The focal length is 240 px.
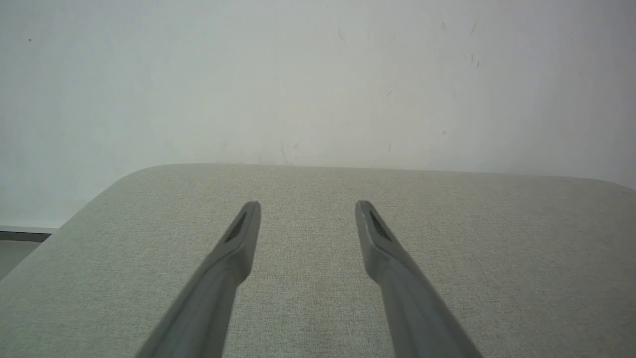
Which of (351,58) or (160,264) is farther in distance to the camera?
(351,58)

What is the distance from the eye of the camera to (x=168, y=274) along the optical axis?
239mm

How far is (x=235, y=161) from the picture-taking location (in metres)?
0.624

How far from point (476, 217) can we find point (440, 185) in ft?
0.314

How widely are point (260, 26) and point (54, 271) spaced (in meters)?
0.482

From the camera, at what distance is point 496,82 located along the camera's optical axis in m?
0.532

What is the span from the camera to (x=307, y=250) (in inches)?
10.48

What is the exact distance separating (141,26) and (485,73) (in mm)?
717

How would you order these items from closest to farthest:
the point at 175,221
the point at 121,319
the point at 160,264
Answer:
1. the point at 121,319
2. the point at 160,264
3. the point at 175,221

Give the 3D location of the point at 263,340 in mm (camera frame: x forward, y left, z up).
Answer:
(191, 41, -129)

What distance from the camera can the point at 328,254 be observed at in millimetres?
263

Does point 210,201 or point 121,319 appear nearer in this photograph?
point 121,319

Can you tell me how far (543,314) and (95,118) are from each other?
842 millimetres

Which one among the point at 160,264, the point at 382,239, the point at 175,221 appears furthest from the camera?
the point at 175,221

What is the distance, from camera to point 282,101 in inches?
21.66

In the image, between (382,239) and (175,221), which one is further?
(175,221)

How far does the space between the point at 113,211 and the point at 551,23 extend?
857 mm

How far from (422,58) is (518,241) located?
1.279ft

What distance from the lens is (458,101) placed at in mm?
552

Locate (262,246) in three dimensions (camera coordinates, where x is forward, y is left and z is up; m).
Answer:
(0.270, 0.059, -0.078)

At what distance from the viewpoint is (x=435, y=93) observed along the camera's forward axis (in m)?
0.543

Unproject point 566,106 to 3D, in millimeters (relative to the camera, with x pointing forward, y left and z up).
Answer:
(558, -600, 167)

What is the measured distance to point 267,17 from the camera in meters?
0.466
